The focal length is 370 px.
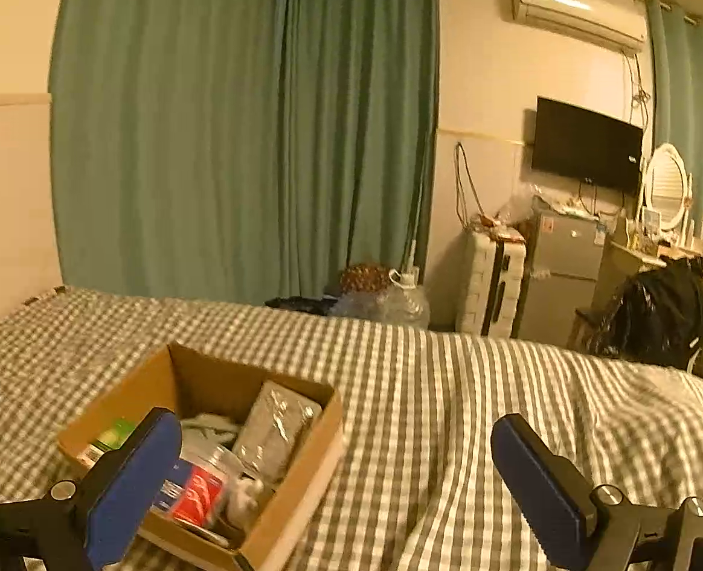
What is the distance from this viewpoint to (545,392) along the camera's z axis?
0.44 metres

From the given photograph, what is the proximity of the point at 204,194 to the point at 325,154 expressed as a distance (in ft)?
3.07

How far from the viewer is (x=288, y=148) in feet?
6.95

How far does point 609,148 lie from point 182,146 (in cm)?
217.3

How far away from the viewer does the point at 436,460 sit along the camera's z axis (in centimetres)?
35.4

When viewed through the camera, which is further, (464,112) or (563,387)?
(464,112)

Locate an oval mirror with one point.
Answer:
[664,183]

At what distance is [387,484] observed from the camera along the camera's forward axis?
336mm

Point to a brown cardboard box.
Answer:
[145, 389]

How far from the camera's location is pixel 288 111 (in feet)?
6.72

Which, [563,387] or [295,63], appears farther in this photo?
[295,63]

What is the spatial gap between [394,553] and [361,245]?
2.15m

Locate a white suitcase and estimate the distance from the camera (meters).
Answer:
[495, 286], 1.703 meters

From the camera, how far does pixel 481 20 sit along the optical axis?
5.562 ft

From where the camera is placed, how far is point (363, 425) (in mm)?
421

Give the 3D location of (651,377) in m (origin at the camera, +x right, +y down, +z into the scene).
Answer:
(0.478, 0.137, 0.435)

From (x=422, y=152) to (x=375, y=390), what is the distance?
6.203 feet

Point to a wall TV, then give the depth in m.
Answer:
(586, 144), 1.698 m

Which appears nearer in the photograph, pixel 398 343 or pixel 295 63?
pixel 398 343

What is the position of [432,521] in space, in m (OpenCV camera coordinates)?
(0.073, 0.206, 0.274)

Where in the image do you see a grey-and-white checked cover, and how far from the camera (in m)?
(459, 413), 0.401 m

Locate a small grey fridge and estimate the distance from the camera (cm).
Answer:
(561, 268), 163.1 cm

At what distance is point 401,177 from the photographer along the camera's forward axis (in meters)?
2.14
